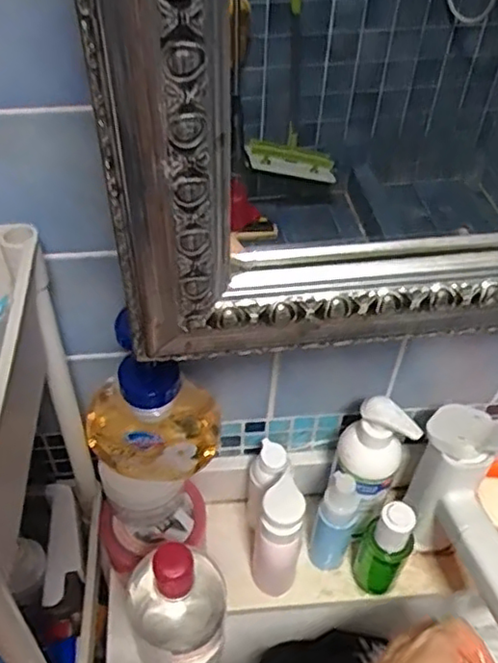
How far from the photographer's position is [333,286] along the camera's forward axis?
9.43 inches

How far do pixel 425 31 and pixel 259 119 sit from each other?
1.916ft

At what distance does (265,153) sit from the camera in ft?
6.80

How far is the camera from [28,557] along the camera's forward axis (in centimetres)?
46.5

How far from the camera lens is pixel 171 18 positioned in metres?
0.15

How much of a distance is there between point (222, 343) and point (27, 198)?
183mm

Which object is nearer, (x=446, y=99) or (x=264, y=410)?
(x=264, y=410)

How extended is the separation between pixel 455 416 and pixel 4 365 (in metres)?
0.36

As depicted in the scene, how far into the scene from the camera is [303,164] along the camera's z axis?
2.15m

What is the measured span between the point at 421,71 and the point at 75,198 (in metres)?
2.03

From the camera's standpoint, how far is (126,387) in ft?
1.40

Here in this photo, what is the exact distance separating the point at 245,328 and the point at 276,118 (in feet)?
6.43

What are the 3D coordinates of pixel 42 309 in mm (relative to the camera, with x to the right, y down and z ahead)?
(-141, -15, 426)

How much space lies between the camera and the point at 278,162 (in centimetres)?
210.7

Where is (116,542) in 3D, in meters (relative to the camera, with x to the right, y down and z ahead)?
(-0.111, 0.175, 0.528)

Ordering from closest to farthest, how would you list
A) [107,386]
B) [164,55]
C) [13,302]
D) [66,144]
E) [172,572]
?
[164,55] → [13,302] → [66,144] → [172,572] → [107,386]

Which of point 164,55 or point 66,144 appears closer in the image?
point 164,55

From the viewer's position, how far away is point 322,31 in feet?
6.36

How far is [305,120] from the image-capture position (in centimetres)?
208.8

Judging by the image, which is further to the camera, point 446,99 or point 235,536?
point 446,99

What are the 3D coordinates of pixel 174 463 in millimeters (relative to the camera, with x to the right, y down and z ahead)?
(-56, 98, 474)

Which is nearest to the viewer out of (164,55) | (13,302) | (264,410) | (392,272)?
(164,55)

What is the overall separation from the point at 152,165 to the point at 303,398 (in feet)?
1.26
